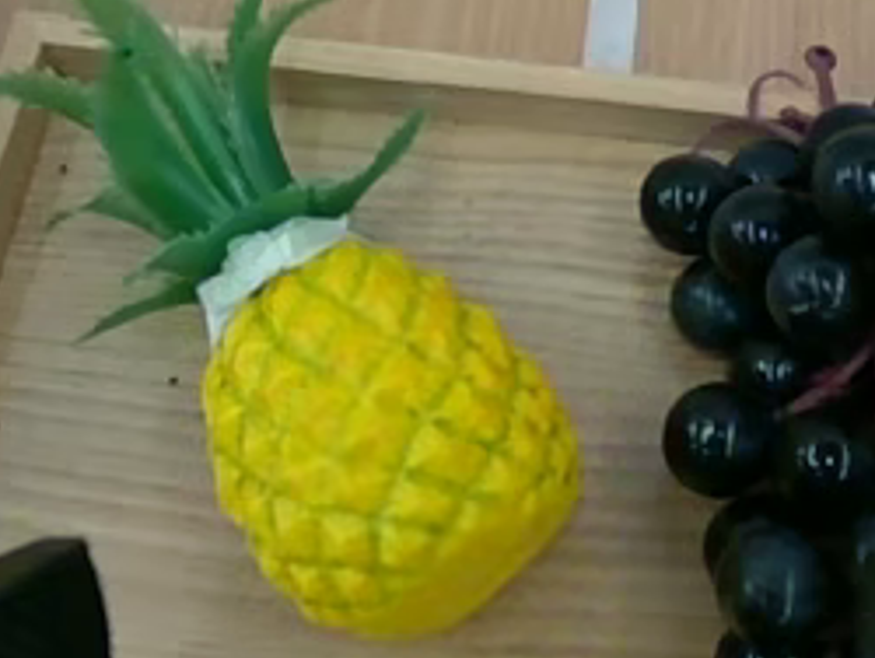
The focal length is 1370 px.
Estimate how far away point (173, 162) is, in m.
0.24
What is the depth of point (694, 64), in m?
0.33
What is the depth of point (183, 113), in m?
0.24
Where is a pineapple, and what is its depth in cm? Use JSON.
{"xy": [397, 449], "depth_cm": 21.3}
